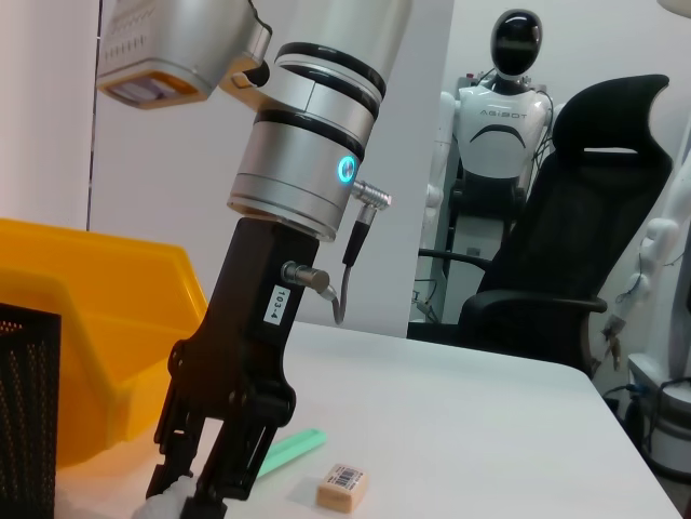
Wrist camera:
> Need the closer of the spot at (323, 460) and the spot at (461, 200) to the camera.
The spot at (323, 460).
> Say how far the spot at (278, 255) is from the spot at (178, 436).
Approximately 95 millimeters.
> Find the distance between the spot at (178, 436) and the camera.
Approximately 298 millimeters.
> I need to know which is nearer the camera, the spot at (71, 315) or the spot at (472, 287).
The spot at (71, 315).
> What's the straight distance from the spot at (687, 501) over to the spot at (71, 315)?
Approximately 2287 millimeters.
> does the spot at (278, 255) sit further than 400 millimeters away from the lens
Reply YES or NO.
NO.
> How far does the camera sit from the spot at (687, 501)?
Approximately 2114 millimeters.
